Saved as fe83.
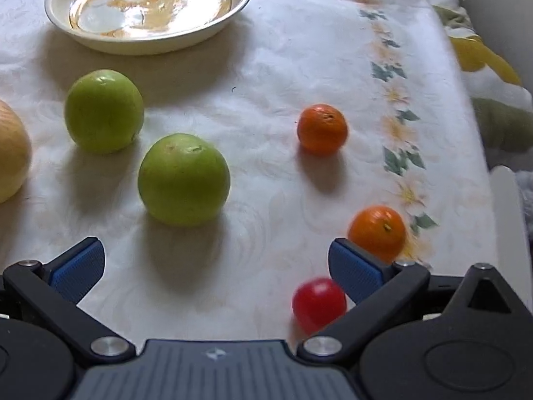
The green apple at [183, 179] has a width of 5.1 cm.
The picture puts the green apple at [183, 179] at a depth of 18.8 cm.
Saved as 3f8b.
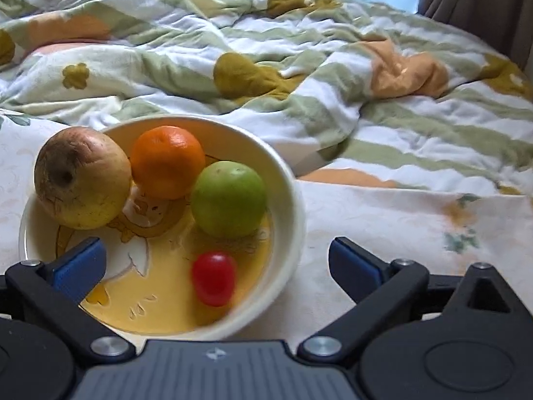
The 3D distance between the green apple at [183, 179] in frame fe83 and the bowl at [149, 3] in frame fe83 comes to 22.0 cm.
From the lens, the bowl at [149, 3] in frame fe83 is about 33.0 cm away.
